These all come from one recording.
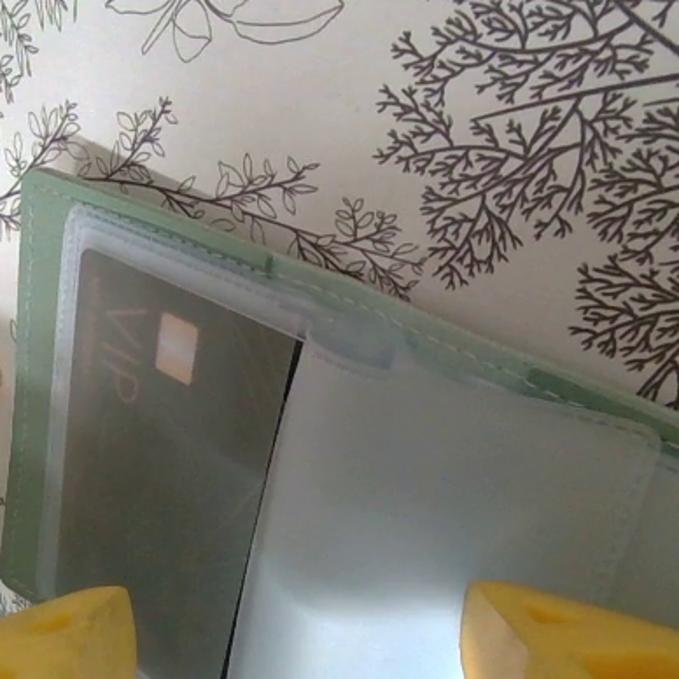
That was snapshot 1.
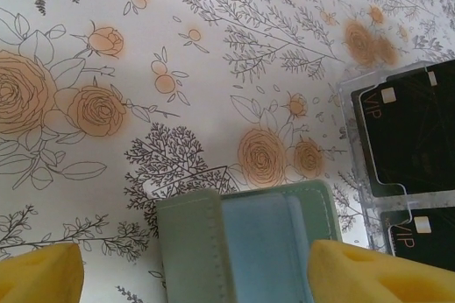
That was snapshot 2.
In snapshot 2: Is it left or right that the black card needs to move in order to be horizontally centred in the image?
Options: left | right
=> left
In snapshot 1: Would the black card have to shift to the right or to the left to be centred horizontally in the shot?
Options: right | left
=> right
